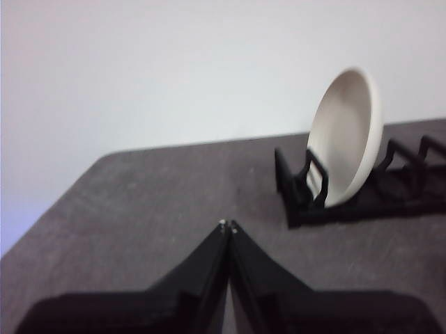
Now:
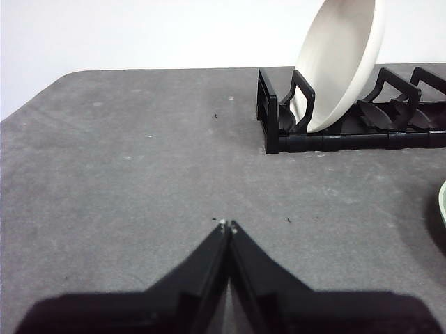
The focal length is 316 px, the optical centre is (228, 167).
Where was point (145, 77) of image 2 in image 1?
[172, 155]
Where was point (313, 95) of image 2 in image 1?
[326, 173]
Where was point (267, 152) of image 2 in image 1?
[289, 227]
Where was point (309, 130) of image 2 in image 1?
[326, 206]
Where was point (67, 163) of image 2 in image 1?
[109, 249]
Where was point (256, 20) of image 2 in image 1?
[269, 96]
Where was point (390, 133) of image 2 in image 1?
[406, 203]
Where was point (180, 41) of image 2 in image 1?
[202, 120]
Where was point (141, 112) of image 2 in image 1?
[170, 191]
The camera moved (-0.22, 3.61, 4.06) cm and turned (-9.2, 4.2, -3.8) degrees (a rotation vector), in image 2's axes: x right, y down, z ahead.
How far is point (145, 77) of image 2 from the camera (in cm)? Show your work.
In image 1: (172, 155)
Lens distortion: small
With the camera's turn undone = (172, 155) rotated by (9.2, -4.2, 3.8) degrees = (149, 98)
Shift in y = 98 - 77 = 21 px
Pixels from centre = 98 - 167 = -69 px
Depth = (focal length * move down - pixels from centre * move ahead) / shift = (316 * 3.61 - (-69) * 4.06) / 21 = (1140.76 - (-280.14)) / 21 = 1420.9 / 21 = 67.7 cm
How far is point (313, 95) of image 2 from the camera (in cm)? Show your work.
In image 1: (326, 173)
Lens distortion: small
With the camera's turn undone = (326, 173) rotated by (9.2, -4.2, 3.8) degrees = (303, 128)
Shift in y = 128 - 95 = 33 px
Pixels from centre = 128 - 167 = -39 px
Depth = (focal length * move down - pixels from centre * move ahead) / shift = (316 * 3.61 - (-39) * 4.06) / 33 = (1140.76 - (-158.34)) / 33 = 1299.1 / 33 = 39.4 cm
